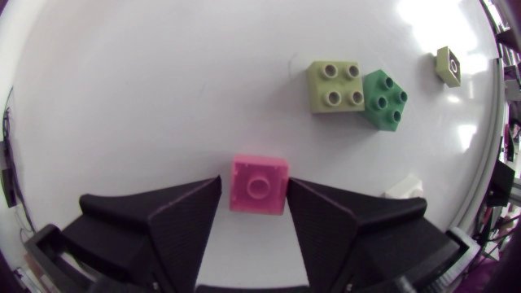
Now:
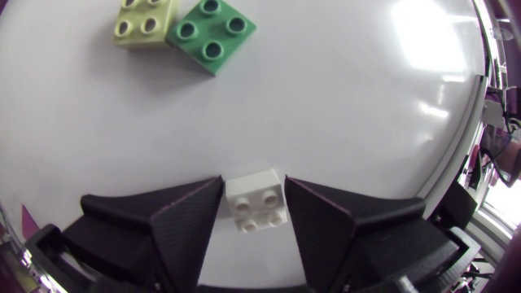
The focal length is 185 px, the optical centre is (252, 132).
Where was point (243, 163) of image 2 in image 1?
[394, 186]
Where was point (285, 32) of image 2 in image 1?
[406, 89]
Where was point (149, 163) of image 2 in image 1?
hidden
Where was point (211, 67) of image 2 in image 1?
[393, 127]
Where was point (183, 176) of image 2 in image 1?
hidden
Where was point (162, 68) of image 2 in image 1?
[346, 128]
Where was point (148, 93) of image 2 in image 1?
[336, 150]
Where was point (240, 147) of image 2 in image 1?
[393, 176]
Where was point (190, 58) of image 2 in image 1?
[364, 118]
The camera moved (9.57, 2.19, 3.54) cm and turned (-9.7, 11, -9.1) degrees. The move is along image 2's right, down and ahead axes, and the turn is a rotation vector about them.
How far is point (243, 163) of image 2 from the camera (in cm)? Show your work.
In image 1: (394, 186)
Lens distortion: too large to triangulate
Depth by eye ≈ 11.4 cm
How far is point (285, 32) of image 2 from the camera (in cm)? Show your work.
In image 1: (406, 89)
Lens distortion: too large to triangulate
Depth by eye ≈ 9.8 cm
